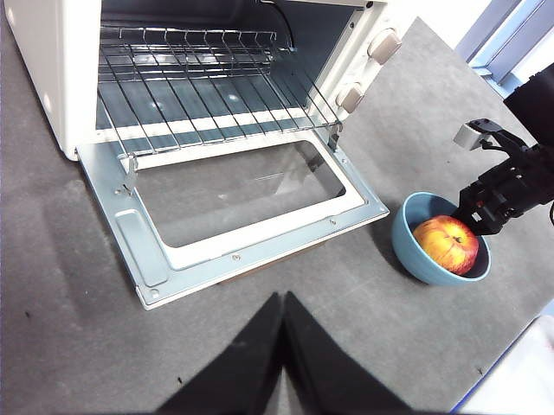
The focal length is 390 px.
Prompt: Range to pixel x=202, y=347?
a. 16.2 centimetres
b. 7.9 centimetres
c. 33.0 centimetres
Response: c

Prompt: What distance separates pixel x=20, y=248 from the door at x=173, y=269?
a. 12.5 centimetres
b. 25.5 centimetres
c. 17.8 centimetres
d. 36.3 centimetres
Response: a

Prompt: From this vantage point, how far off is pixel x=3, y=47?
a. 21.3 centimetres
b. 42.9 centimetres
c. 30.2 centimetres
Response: b

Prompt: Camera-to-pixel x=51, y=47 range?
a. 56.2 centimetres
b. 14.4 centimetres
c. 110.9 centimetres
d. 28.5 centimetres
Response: d

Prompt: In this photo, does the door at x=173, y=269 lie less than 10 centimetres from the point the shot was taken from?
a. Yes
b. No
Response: b

